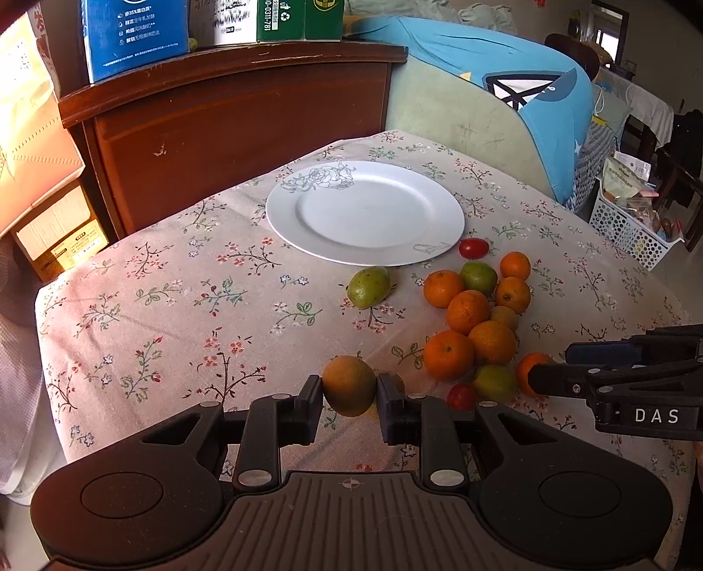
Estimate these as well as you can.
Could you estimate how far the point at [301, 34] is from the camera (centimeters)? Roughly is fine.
28cm
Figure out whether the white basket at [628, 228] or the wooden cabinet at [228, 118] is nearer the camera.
The wooden cabinet
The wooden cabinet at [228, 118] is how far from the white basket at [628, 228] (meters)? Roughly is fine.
1.33m
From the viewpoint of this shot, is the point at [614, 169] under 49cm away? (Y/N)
N
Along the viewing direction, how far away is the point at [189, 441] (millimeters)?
70mm
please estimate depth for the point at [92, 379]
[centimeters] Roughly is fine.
18cm
